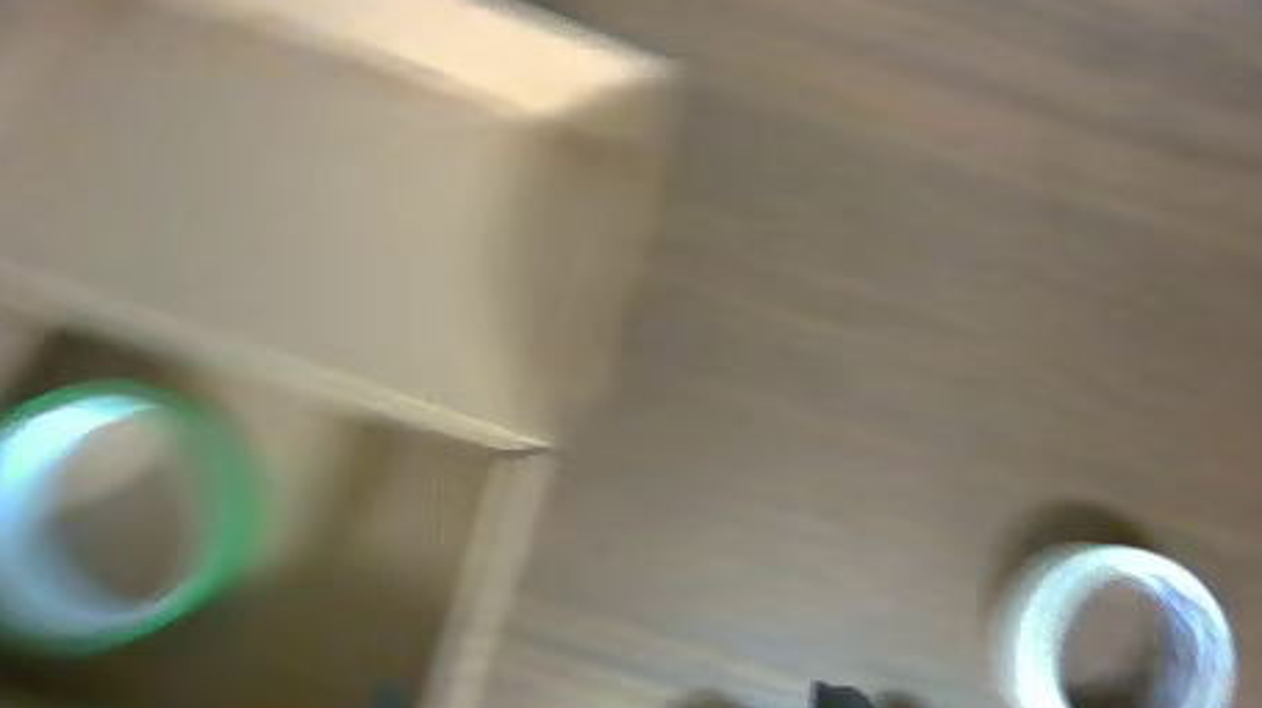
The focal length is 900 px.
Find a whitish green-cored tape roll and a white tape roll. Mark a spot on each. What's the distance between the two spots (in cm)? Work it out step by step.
Whitish green-cored tape roll: pixel (40, 606), depth ≈ 31.9 cm
White tape roll: pixel (1185, 706), depth ≈ 39.1 cm
Difference across the image ≈ 46.0 cm
Depth difference = 39.1 − 31.9 = 7.2 cm
Total distance = √(difference across the image² + depth difference²) = √(46.0² + 7.2²) = 46.6 cm
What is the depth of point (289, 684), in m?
0.357
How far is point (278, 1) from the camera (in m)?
0.315
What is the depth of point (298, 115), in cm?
31.0
